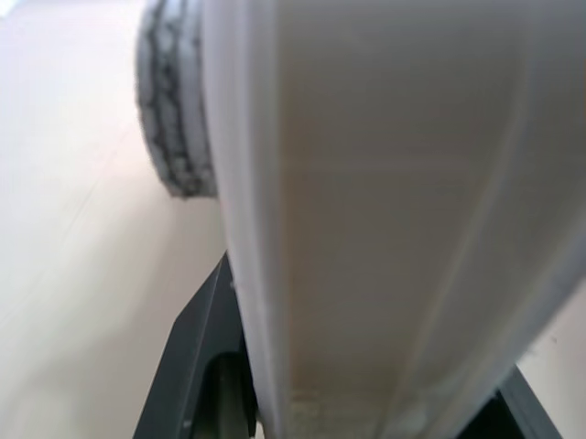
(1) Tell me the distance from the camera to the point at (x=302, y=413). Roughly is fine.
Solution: Roughly 6 centimeters.
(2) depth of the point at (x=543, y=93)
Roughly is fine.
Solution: Roughly 5 centimeters.
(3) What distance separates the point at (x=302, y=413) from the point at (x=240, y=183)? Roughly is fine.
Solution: Roughly 4 centimeters.
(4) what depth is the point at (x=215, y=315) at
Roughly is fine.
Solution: Roughly 6 centimeters.
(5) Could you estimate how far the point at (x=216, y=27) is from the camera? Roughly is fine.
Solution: Roughly 5 centimeters.
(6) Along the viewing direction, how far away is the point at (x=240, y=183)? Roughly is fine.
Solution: Roughly 6 centimeters.
